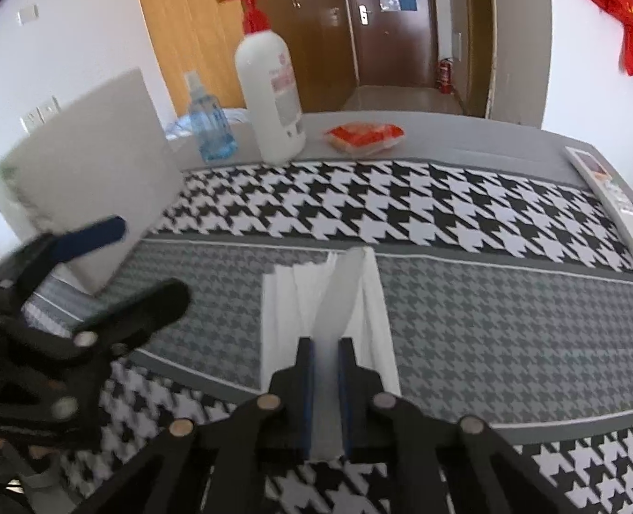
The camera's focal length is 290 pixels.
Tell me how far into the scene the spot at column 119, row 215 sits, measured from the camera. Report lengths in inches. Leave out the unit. 8.9
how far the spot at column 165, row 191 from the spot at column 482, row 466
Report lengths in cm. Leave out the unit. 33.6
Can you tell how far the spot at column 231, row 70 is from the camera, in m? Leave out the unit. 1.145
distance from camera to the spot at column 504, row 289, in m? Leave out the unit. 0.150
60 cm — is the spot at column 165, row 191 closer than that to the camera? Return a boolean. True
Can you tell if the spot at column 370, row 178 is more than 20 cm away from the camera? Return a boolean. True
